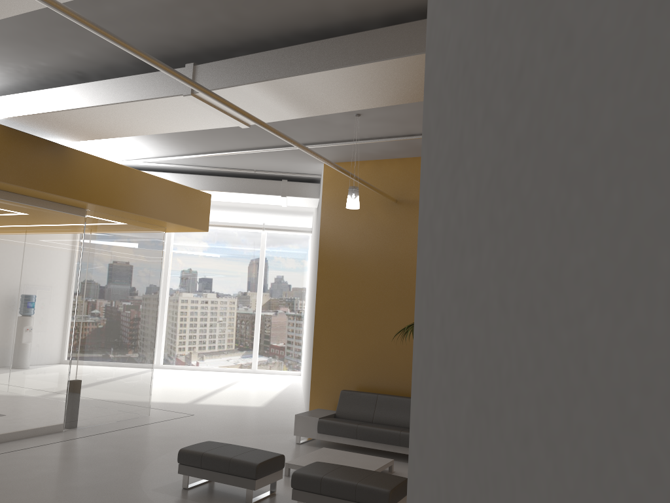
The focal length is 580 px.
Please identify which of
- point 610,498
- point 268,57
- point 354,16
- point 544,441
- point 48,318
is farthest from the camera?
point 48,318

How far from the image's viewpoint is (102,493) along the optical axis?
584cm

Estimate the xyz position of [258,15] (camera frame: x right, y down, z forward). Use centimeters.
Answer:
(-67, -208, 512)

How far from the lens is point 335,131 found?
8247 millimetres

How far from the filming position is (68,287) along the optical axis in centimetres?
853

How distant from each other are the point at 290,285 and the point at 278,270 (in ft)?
1.99

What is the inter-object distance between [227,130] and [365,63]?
4002 millimetres

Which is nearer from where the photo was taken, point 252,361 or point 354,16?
point 354,16

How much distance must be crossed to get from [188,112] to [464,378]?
573cm

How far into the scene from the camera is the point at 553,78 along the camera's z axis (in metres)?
0.88

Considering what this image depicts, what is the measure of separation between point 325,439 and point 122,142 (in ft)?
18.7

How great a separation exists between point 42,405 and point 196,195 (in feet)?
13.7

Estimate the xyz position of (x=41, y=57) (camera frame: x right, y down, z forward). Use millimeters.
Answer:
(-3183, -2097, 6295)

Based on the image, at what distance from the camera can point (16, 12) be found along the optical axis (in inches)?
177

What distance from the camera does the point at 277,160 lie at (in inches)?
394

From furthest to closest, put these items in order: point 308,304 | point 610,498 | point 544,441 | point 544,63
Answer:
point 308,304 → point 544,63 → point 544,441 → point 610,498

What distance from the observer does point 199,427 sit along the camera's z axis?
366 inches

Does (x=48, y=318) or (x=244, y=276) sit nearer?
(x=48, y=318)

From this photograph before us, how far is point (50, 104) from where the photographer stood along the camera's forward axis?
263 inches

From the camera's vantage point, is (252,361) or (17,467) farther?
(252,361)

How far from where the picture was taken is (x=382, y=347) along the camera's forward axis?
30.1 feet

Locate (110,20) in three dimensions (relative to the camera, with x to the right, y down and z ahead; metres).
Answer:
(-2.07, -2.13, 5.37)

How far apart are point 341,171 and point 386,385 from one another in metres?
3.58
